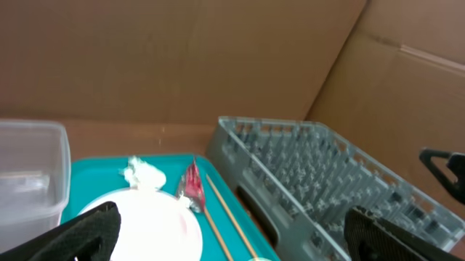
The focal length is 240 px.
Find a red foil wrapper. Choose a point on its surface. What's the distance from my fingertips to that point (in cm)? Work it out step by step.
Where the fingertips would meet: at (230, 214), depth ≈ 9.5 cm
Red foil wrapper: at (189, 193), depth ≈ 44.2 cm
Ahead = object depth − fingertip depth = 44.2 − 9.5 = 34.7 cm
Right of the fingertips ≈ -8.0 cm
Down from the fingertips ≈ 8.3 cm
Straight-line distance = √(ahead² + right² + down²) = √(34.7² + (-8.0)² + 8.3²) = 36.6 cm
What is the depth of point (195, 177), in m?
0.49
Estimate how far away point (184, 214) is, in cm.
41.0
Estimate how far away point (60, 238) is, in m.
0.06
